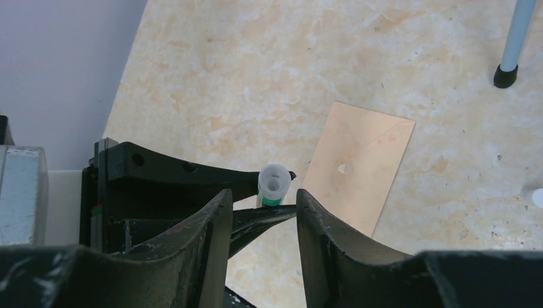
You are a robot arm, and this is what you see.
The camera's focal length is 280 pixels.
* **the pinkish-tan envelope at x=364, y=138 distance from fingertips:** 10.3 in
